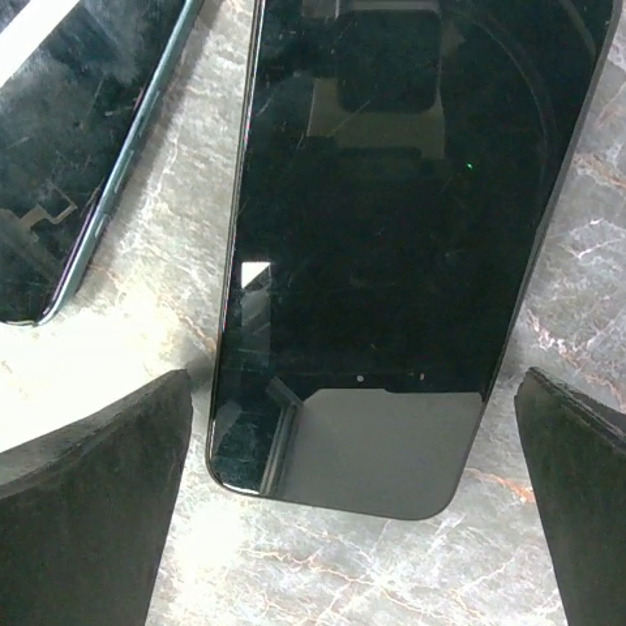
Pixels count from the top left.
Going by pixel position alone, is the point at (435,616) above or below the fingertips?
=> below
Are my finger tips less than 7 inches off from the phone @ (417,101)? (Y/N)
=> Y
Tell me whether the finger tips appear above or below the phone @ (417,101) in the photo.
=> below
